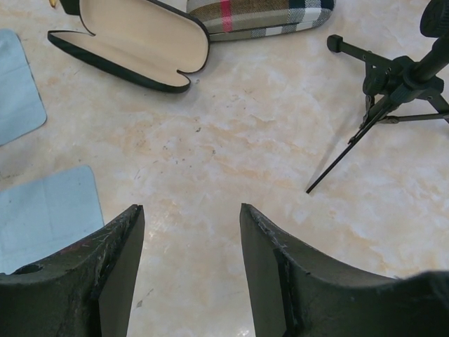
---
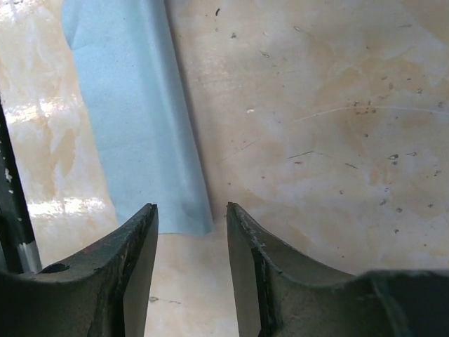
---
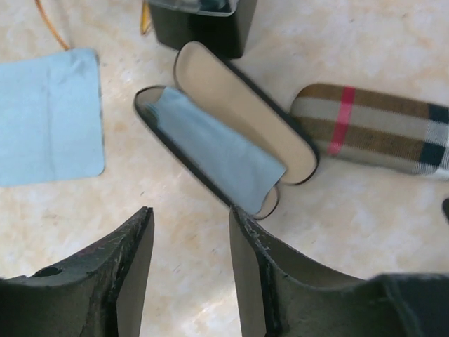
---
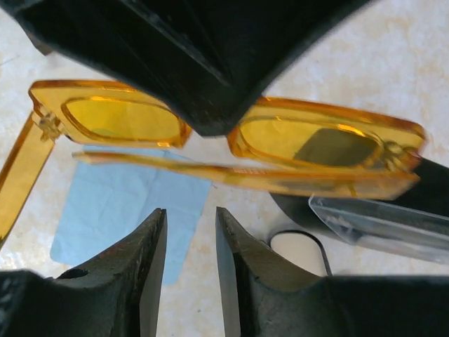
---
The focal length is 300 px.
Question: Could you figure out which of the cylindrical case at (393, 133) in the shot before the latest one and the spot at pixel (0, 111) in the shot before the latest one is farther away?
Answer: the spot at pixel (0, 111) in the shot before the latest one

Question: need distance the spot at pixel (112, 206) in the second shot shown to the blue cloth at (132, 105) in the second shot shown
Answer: 2.5 inches

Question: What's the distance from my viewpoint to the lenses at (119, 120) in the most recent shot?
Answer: 4.9 inches

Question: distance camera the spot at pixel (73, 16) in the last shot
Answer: 2.3 inches

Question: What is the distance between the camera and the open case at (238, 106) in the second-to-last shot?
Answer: 11.0 inches

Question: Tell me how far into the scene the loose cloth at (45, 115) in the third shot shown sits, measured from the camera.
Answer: 12.5 inches

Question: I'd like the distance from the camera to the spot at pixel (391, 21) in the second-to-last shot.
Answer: 11.9 inches

